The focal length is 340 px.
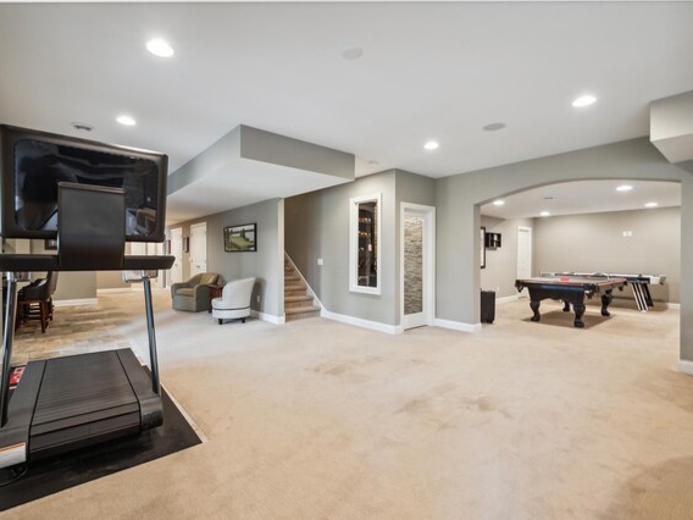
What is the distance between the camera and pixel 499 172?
5.14m

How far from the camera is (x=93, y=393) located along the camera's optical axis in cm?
232

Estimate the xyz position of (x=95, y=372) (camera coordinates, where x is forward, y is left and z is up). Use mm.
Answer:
(2678, 2024, -910)

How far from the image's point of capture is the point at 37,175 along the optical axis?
6.24ft

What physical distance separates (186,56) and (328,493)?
2.84m

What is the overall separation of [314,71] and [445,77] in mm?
1007

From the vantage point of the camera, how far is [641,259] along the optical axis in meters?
8.88

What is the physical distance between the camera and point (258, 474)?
6.28 feet

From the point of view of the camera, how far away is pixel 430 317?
5901 millimetres

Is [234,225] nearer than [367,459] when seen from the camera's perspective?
No

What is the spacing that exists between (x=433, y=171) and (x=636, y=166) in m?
2.45

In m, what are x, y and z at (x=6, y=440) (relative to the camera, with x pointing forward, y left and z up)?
(1.79, 1.85, -0.98)

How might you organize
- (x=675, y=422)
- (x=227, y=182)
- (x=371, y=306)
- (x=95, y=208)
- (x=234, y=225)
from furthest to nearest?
(x=234, y=225)
(x=371, y=306)
(x=227, y=182)
(x=675, y=422)
(x=95, y=208)

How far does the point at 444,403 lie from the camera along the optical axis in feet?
9.39

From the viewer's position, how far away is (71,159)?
200cm

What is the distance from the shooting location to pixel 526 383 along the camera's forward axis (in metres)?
3.33

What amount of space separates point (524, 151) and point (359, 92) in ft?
8.82

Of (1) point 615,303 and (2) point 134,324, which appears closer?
(2) point 134,324

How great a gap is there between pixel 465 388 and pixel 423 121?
263 centimetres

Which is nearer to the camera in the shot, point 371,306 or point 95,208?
point 95,208

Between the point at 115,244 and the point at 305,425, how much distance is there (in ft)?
5.74

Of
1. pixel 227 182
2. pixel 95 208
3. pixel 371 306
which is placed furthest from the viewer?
pixel 371 306

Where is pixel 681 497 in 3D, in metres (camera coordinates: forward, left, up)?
(1.82, -1.71, -1.22)
